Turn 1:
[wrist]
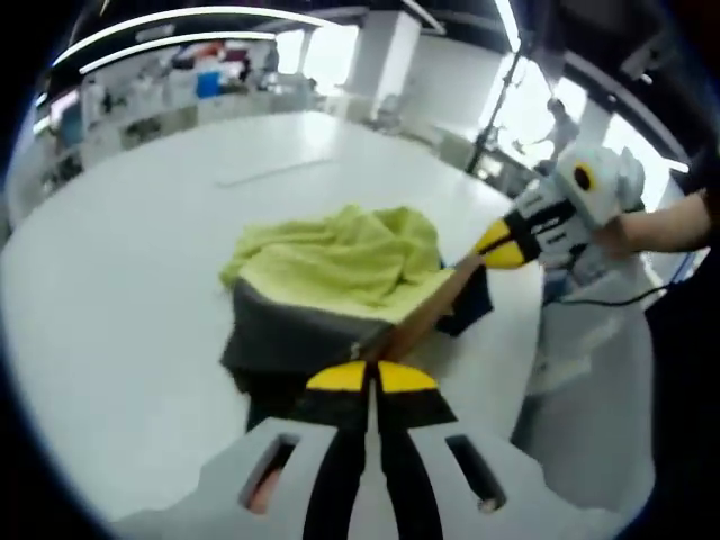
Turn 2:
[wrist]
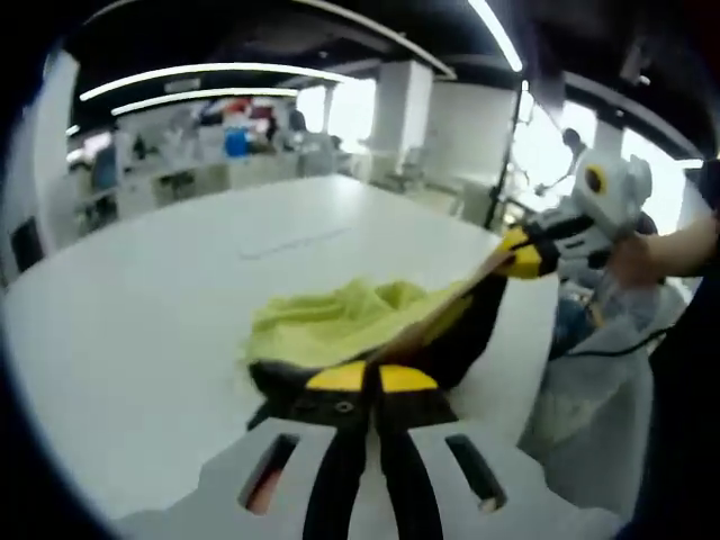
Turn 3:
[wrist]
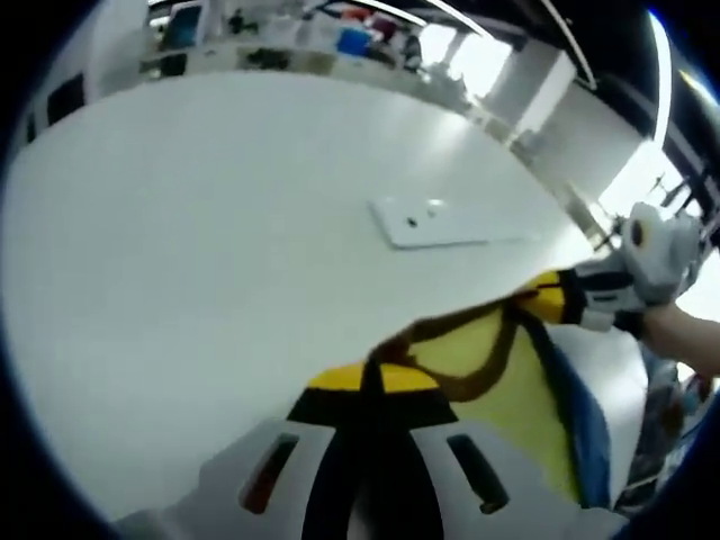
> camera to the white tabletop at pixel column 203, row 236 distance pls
13 centimetres
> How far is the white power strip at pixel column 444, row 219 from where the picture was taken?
24 centimetres
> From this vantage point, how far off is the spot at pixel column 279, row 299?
13 centimetres
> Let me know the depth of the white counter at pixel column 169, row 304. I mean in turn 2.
31 centimetres
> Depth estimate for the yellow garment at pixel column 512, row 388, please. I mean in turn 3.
14 centimetres
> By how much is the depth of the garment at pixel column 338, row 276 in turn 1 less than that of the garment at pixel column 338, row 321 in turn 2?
7 centimetres
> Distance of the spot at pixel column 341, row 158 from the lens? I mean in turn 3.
24 centimetres
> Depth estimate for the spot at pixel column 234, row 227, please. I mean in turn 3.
15 centimetres
